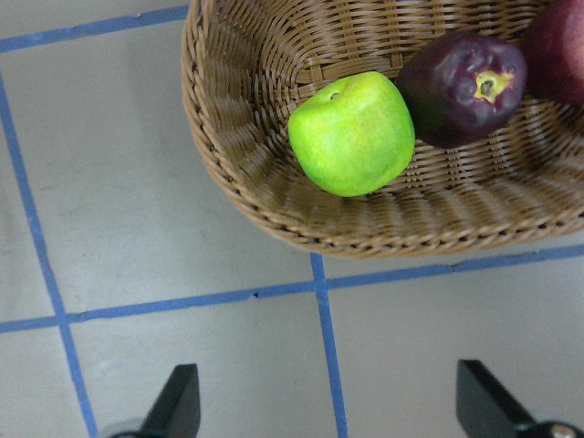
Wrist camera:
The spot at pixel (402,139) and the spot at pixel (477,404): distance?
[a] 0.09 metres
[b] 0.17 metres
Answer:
b
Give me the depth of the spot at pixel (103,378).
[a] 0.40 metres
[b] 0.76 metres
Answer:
a
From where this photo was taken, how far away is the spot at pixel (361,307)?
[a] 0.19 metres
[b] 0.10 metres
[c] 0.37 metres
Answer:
c
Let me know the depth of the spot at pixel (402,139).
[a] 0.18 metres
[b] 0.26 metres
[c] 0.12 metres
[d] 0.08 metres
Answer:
b
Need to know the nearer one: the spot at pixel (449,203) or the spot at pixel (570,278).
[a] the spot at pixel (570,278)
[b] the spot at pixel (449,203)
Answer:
b
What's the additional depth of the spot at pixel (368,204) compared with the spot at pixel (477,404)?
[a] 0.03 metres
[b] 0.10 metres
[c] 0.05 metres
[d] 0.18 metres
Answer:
d
